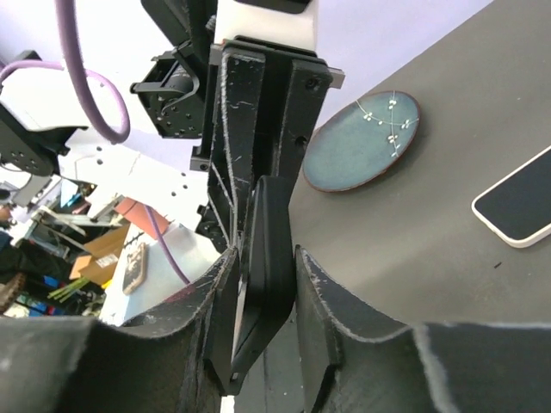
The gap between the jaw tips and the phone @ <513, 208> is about 0.313 metres.
